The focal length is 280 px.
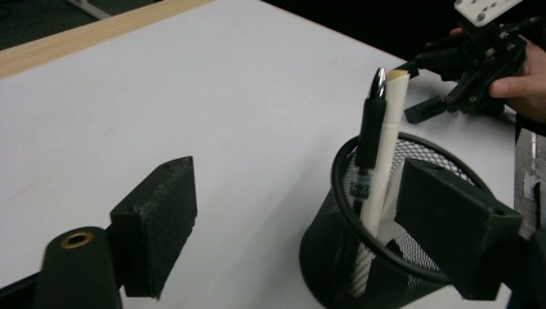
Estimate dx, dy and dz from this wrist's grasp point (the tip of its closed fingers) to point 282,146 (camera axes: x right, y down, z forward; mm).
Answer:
(0, -15, 172)

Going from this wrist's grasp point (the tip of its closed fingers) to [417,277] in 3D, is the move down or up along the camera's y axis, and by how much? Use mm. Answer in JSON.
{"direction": "down", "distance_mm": 45}

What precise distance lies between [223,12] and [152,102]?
0.256 metres

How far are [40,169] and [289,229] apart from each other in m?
0.212

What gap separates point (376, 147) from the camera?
0.502 feet

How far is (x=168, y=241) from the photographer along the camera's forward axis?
0.074 m

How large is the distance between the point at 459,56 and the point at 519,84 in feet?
0.239

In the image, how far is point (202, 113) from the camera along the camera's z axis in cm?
30.0

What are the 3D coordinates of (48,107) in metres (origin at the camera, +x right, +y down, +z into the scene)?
(-0.224, -0.046, 0.276)

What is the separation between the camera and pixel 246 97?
0.329 m

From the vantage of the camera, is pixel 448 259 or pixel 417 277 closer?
pixel 448 259

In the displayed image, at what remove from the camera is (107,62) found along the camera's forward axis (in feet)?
1.107

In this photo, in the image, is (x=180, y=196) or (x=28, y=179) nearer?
(x=180, y=196)

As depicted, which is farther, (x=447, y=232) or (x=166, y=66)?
(x=166, y=66)

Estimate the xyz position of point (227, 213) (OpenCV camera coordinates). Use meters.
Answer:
(-0.036, 0.048, 0.227)

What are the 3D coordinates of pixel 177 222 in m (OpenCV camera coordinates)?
(-0.027, 0.020, 0.080)

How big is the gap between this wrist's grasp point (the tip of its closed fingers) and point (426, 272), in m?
0.068

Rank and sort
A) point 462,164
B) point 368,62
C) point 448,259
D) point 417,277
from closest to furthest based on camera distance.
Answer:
1. point 448,259
2. point 417,277
3. point 462,164
4. point 368,62

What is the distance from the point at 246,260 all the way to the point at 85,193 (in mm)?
139

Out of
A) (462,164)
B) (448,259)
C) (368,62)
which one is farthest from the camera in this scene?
(368,62)

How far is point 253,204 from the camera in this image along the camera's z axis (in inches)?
9.30

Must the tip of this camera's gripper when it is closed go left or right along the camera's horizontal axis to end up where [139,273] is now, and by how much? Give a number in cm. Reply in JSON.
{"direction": "left", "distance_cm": 4.2}

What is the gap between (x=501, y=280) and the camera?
6.7 centimetres

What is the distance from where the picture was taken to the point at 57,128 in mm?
261

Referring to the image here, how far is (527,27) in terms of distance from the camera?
0.863 feet

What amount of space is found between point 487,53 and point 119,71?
413 mm
